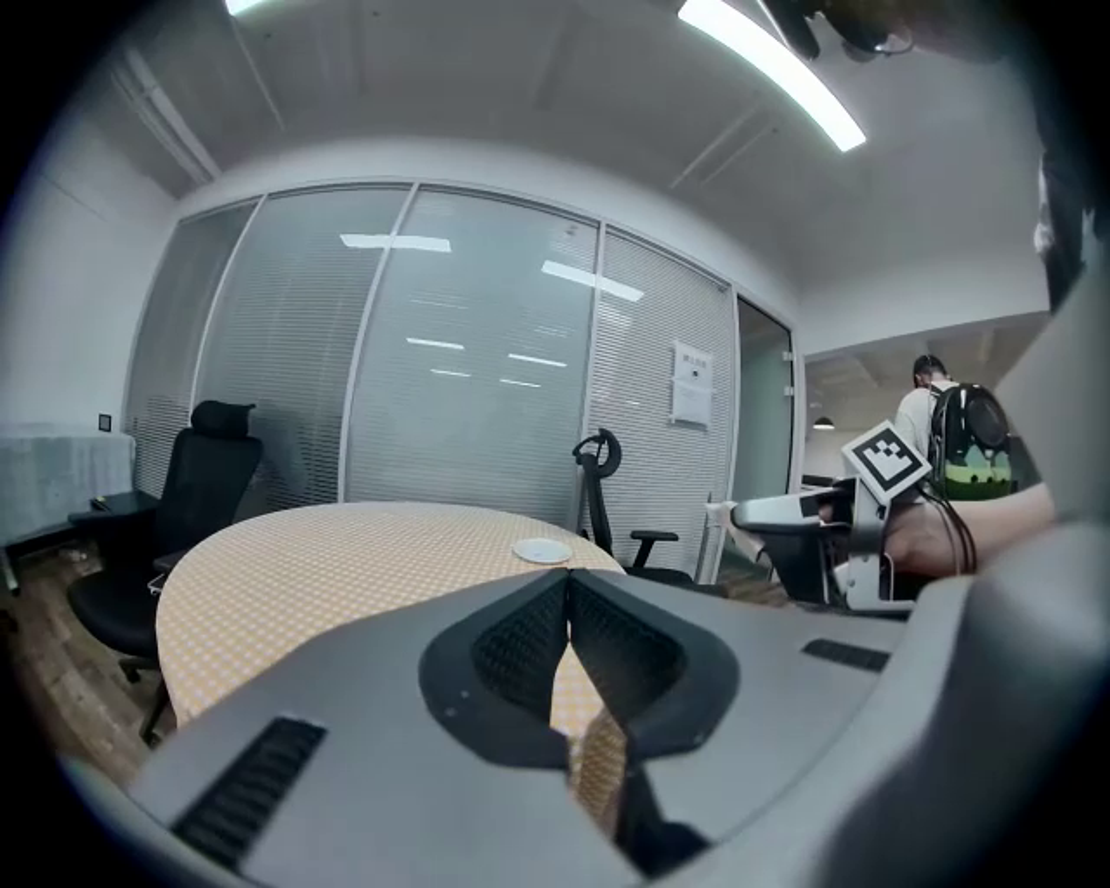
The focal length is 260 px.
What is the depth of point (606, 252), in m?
1.29
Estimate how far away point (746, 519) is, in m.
0.20
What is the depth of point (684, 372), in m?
1.43
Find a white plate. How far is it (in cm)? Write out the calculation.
Pixel: (538, 550)
Edges: (512, 550), (571, 550)
Apparent size = 571 - 512 = 59 px
Physical size ~ 15.4 cm
Distance = focal length * physical size / apparent size = 260 * 15.4 / 59 = 67.9 cm
